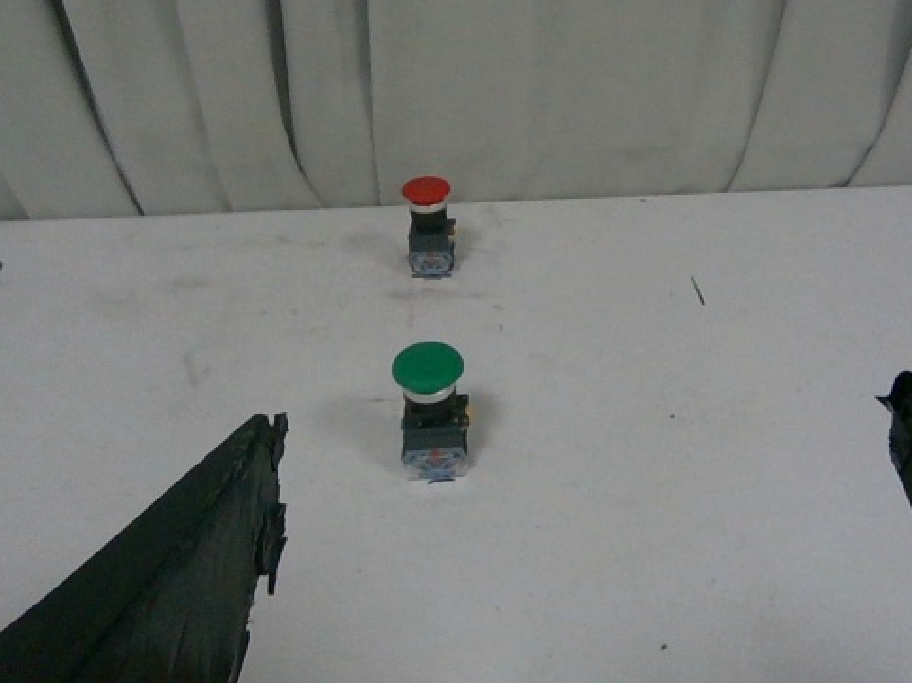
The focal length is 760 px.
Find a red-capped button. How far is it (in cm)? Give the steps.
Pixel: (424, 192)
Edge pixels: (402, 191), (449, 191)
Apparent span = 449 − 402 = 47 px
Real span ≈ 3.7 cm
Depth = focal length × real span ÷ apparent span = 760 × 3.7 ÷ 47 = 59.8 cm
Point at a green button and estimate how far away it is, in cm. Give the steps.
Pixel: (428, 367)
Edge pixels: (394, 378), (460, 356)
Apparent span = √((460 − 394)² + (378 − 356)²) = 70 px
Real span ≈ 3.8 cm
Depth = focal length × real span ÷ apparent span = 760 × 3.8 ÷ 70 = 41.3 cm
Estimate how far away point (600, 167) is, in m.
0.700
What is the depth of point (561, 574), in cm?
37.7
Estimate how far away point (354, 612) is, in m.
0.363
